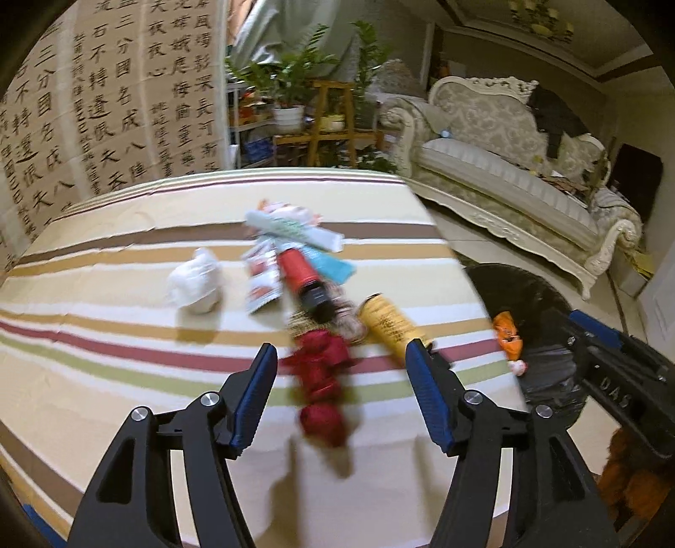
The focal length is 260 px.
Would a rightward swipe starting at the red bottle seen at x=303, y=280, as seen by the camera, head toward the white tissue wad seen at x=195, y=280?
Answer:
no
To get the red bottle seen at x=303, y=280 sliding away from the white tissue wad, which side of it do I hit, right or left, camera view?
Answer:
left
